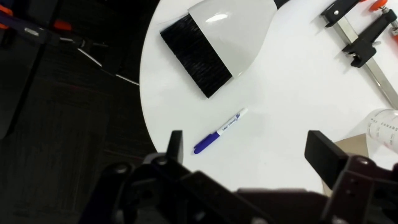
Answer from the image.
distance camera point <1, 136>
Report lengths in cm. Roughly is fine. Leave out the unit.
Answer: 37
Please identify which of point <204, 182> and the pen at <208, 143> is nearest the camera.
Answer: point <204, 182>
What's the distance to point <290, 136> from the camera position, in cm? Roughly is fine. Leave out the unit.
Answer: 47
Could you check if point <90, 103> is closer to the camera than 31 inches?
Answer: No.
